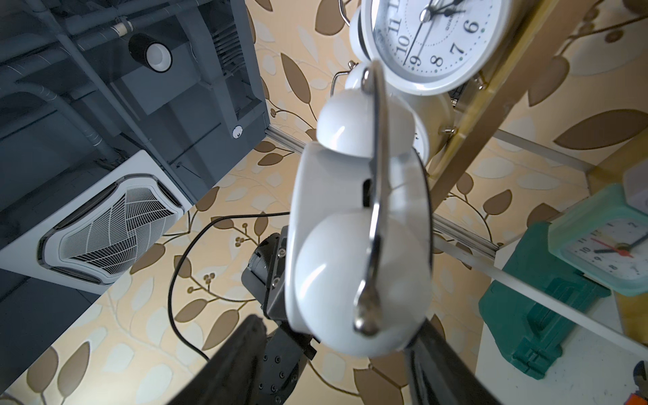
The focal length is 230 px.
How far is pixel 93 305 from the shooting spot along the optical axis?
26.00 inches

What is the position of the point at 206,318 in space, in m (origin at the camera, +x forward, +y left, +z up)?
(0.655, 0.355, -0.324)

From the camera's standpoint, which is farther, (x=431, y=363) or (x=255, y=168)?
(x=255, y=168)

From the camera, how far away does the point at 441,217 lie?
80.7 cm

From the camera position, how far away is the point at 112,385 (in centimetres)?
57.8

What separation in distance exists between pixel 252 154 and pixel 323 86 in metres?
0.44

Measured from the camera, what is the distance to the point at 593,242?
175 mm

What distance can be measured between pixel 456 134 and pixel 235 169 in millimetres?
877

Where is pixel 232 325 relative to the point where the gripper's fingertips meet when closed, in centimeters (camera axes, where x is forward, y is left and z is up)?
(55.3, 27.9, -29.0)

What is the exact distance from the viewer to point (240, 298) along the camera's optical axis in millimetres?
684

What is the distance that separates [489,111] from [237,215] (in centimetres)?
81.3

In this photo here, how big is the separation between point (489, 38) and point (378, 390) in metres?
0.71

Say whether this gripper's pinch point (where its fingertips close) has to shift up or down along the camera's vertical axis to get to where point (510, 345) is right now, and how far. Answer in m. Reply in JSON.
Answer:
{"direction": "down", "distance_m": 0.201}

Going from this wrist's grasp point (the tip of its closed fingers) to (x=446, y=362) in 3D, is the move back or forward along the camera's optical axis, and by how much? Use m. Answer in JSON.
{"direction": "back", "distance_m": 0.029}

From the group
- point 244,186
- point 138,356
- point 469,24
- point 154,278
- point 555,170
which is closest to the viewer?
point 469,24

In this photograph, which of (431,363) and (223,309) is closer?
(431,363)

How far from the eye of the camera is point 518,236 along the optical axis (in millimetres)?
686

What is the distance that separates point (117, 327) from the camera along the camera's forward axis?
25.06 inches

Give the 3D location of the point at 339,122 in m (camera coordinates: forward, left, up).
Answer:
(0.080, -0.004, 0.025)

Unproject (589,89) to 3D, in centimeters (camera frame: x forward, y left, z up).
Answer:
(39.4, -45.4, 17.6)

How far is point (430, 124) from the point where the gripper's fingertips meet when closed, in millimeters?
152

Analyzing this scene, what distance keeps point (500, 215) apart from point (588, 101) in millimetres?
348

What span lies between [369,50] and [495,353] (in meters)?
0.68

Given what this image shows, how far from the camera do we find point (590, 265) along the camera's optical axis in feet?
0.61

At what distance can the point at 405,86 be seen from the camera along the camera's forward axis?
158 millimetres

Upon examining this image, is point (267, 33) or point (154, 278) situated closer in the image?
point (267, 33)

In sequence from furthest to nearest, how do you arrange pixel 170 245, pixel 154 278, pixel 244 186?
pixel 244 186, pixel 170 245, pixel 154 278
